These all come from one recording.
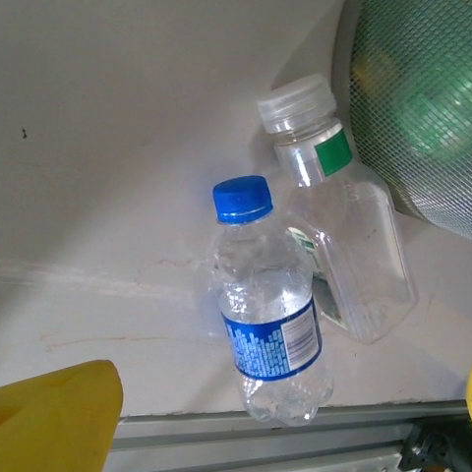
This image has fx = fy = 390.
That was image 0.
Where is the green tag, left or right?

right

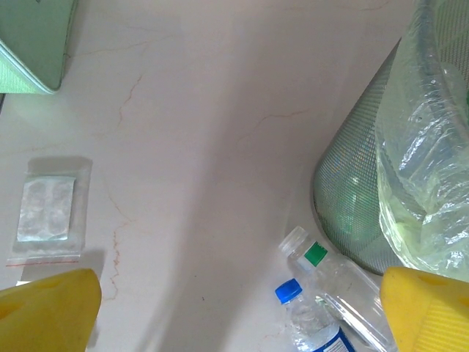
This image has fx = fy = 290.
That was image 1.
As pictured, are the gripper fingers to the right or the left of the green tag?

left

